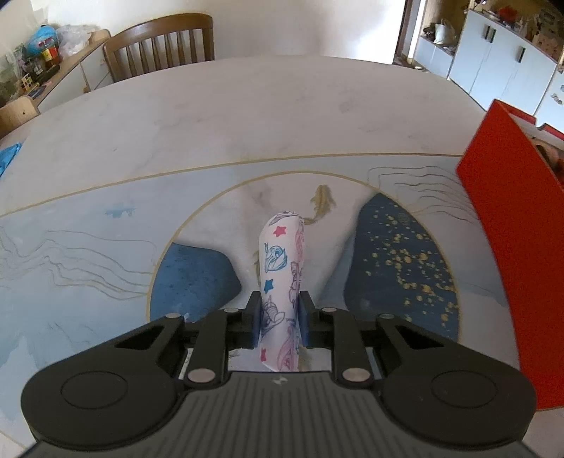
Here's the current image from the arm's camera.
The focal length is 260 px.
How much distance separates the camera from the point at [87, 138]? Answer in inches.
11.9 inches

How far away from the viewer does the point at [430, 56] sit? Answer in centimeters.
193.5 centimeters

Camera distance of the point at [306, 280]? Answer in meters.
0.194 meters

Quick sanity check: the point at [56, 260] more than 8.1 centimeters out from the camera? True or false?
True

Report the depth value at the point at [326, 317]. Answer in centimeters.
10.1 centimeters

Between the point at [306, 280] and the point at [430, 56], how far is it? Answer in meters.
3.011 meters

